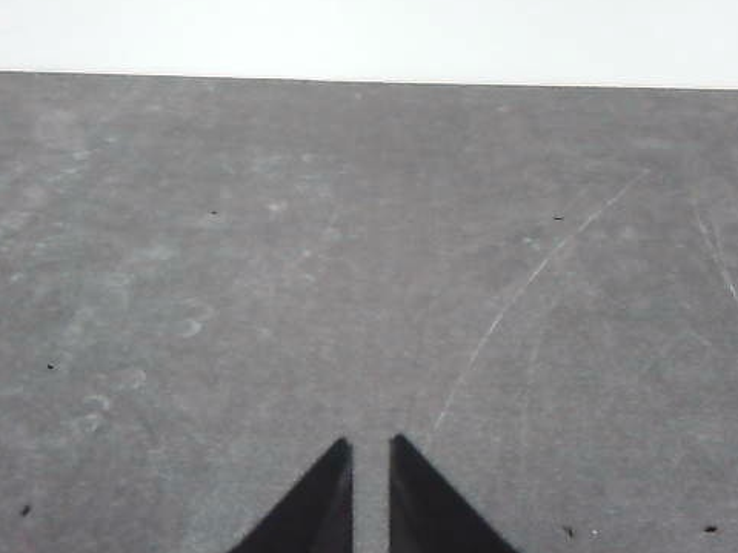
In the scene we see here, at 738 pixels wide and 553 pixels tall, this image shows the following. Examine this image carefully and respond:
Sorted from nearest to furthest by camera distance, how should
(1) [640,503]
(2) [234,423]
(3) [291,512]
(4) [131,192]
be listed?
(3) [291,512] → (1) [640,503] → (2) [234,423] → (4) [131,192]

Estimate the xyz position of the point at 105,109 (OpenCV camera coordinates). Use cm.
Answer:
(-22.7, -14.4, 60.2)

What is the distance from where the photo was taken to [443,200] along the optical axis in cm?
47.9

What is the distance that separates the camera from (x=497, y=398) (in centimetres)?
30.9

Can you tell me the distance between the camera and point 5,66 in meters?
0.677

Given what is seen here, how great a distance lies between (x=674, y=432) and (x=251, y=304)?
0.211m

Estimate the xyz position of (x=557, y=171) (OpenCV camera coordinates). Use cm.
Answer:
(14.3, -8.0, 52.8)

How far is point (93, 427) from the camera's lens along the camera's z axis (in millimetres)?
284

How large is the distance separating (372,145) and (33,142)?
262 millimetres

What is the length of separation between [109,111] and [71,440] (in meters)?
0.396

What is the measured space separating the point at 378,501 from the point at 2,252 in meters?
0.274

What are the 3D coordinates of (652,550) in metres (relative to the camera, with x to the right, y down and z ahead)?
(0.100, 0.097, 0.245)

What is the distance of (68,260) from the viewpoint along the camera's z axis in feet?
1.292

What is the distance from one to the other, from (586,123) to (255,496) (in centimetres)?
48.4

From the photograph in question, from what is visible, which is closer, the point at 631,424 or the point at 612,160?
the point at 631,424

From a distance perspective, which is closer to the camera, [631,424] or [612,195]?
[631,424]

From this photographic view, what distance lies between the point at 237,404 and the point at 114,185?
0.245 metres

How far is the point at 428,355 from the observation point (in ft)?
1.093

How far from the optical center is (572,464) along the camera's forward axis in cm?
27.8

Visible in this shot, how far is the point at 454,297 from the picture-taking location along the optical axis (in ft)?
1.239

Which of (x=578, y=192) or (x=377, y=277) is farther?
(x=578, y=192)

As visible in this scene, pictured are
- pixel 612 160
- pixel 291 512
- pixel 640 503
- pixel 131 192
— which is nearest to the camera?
pixel 291 512

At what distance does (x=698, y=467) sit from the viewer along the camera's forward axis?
279 millimetres
